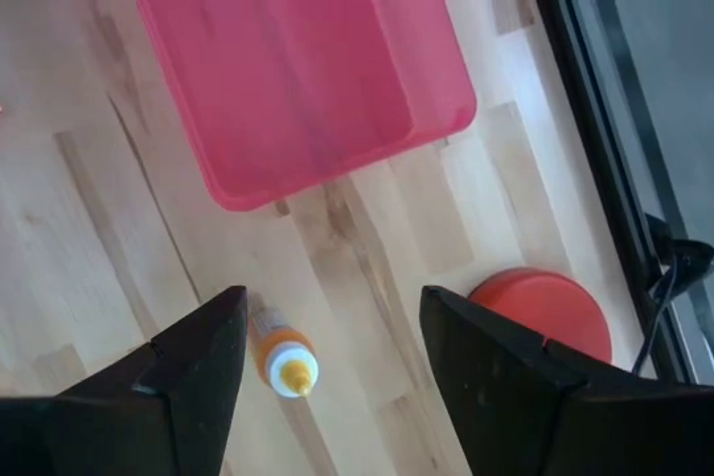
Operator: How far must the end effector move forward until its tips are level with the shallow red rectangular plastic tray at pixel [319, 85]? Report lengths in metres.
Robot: 0.253 metres
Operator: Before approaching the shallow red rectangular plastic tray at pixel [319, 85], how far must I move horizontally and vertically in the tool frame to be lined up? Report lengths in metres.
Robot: right by 0.001 metres, up by 0.050 metres
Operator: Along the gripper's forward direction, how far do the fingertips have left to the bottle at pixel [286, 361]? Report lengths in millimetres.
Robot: 95 millimetres
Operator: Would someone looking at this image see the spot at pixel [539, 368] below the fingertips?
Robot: yes
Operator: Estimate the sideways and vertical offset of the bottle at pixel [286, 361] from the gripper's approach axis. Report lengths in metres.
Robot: left by 0.020 metres, down by 0.085 metres
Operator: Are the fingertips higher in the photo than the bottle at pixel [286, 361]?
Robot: yes
